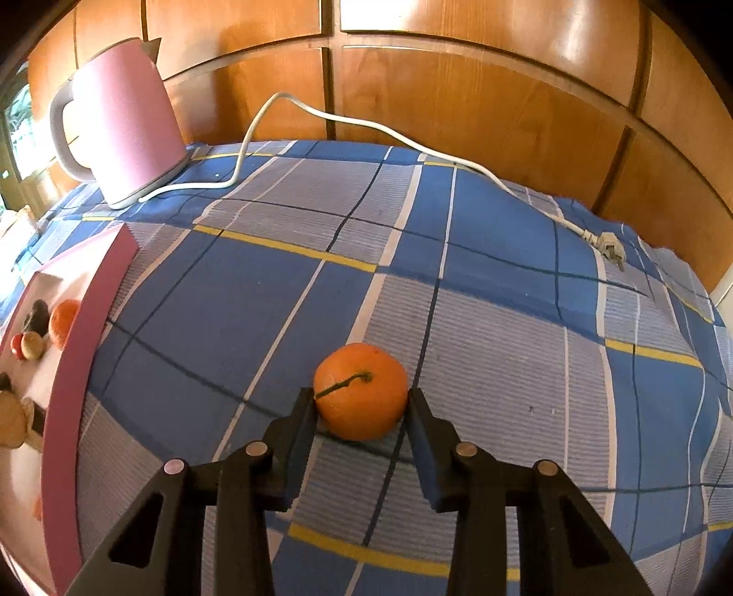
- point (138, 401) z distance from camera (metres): 0.120
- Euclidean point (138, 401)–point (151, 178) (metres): 0.304
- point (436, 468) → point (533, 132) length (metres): 0.366
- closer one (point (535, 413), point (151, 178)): point (535, 413)
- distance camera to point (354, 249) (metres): 0.193
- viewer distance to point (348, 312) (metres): 0.162
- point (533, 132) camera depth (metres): 0.236
